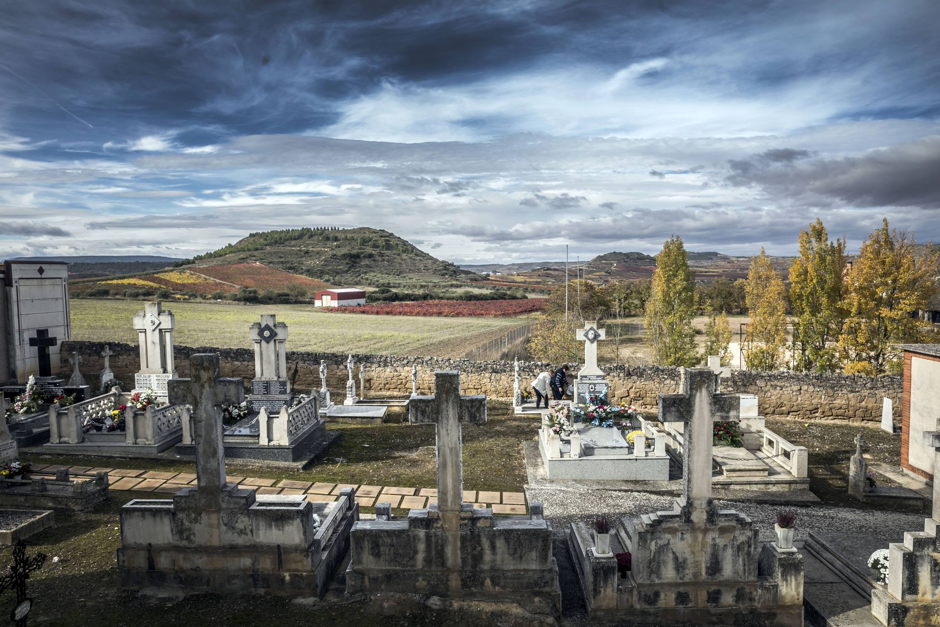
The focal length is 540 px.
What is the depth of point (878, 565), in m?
6.02
